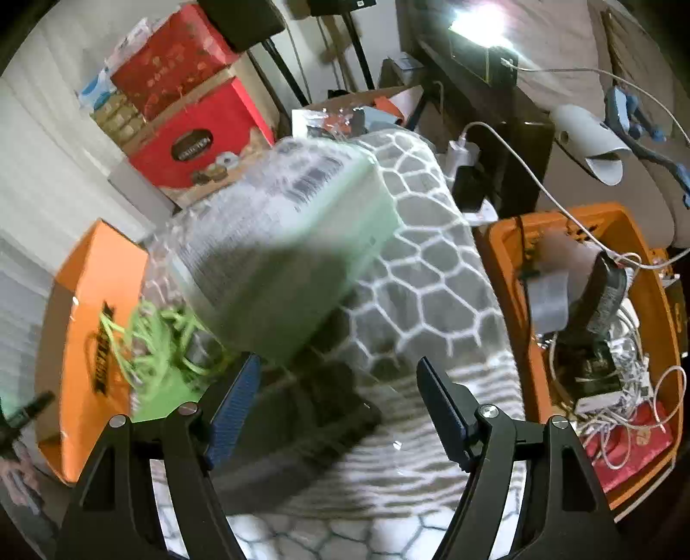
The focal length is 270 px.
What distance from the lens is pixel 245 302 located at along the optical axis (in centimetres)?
12.0

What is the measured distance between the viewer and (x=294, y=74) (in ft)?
2.311

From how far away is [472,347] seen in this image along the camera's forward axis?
144 mm

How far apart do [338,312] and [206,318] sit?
90 mm

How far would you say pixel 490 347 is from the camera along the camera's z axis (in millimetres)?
140

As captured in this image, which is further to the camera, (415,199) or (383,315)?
(415,199)

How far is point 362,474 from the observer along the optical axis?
5.10 inches

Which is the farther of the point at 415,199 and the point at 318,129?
the point at 318,129

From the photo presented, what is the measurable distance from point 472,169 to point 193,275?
0.376 meters

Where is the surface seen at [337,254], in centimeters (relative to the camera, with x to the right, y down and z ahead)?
(-0.1, -1.7, 15.3)

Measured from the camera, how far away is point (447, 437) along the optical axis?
0.239ft

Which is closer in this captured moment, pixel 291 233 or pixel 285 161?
pixel 291 233

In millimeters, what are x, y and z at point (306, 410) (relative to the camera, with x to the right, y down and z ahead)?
(-21, 81, 157)

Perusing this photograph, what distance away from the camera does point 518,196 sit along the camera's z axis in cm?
33.8

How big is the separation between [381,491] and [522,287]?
0.681 feet

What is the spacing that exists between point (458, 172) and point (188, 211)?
380 millimetres

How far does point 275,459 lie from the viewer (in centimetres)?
14.6

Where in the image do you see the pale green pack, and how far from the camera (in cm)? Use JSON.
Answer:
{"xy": [280, 241], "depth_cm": 12.3}
